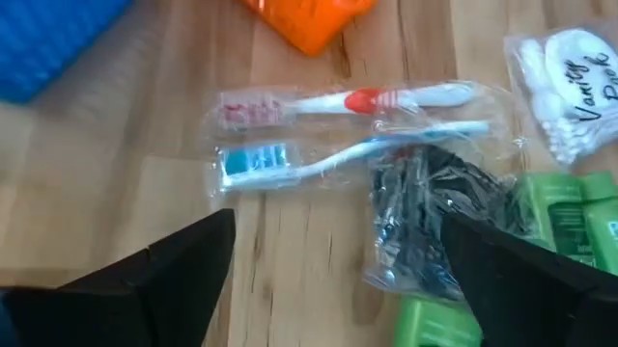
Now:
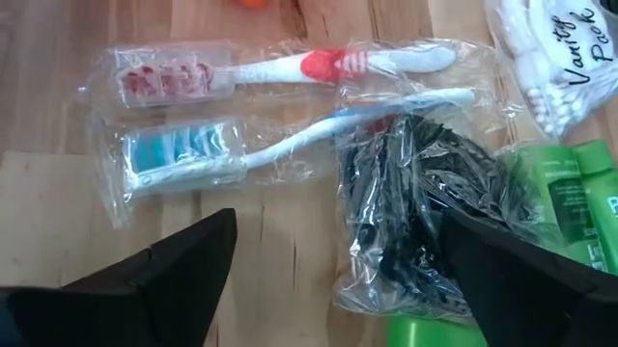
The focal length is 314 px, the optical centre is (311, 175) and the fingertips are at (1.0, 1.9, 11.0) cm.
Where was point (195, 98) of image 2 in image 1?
[269, 125]
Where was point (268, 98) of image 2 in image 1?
[319, 125]
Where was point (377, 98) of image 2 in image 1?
[403, 128]
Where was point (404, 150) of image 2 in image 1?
[419, 173]
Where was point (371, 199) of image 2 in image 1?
[392, 206]
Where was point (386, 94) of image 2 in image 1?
[411, 125]
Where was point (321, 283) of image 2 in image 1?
[350, 267]
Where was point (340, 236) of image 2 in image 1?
[368, 232]
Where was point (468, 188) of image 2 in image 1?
[471, 205]
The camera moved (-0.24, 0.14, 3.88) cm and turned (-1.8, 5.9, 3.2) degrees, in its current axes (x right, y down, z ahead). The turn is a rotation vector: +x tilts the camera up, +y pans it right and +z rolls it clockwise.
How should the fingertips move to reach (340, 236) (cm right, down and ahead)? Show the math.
Match in image 1: (368, 232)
Lens distortion: small, but the point shifts too little to triangulate reliably
Estimated depth ≈ 10.5 cm
Right of the camera = (x − centre x) × depth / focal length = (340 − 311) × 10.5 / 314 = 1.0 cm
Down from the camera = (y − centre y) × depth / focal length = (236 − 175) × 10.5 / 314 = 2.0 cm
From the fingertips = (right, down, depth) − fingertips = (1.0, 2.0, 10.5) − (1.0, 1.9, 11.0) = (0.0, 0.1, -0.5) cm
Is that point where the fingertips would close? yes
